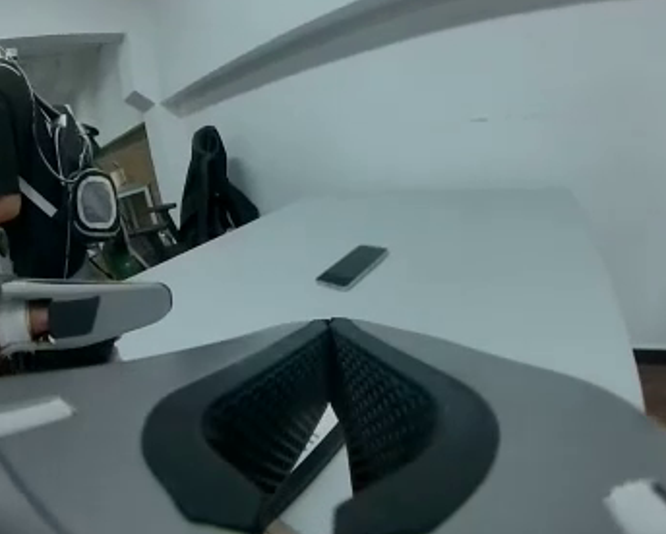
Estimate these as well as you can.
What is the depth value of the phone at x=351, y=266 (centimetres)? 61.9 cm
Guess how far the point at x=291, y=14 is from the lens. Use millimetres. 902 mm
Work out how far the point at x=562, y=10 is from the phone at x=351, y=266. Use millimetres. 987 mm
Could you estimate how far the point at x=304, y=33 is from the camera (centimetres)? 100.5 cm
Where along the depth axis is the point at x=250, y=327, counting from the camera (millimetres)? 502 mm
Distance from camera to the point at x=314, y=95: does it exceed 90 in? Nope
